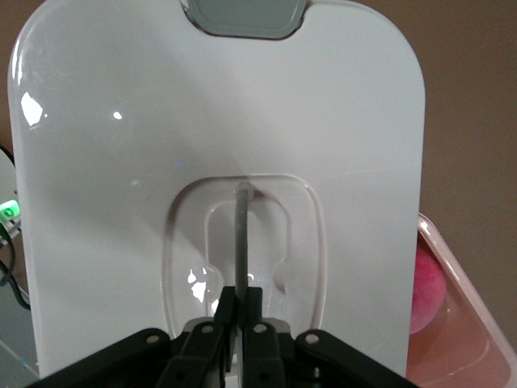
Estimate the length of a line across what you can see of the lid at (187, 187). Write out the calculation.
True span ≈ 22.9 cm
Edge pixels: (18, 188), (419, 187)
Span in pixels = sqrt((419 - 18)^2 + (188 - 187)^2) = 401 px
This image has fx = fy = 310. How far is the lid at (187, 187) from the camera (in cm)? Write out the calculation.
Distance from the camera = focal length * true span / span in pixels = 310 * 22.9 / 401 = 17.7 cm
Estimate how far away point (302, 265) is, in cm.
19.6
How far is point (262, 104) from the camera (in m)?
0.173
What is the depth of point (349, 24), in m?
0.173
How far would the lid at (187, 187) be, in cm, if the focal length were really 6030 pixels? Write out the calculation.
Distance from the camera = focal length * true span / span in pixels = 6030 * 22.9 / 401 = 344.4 cm
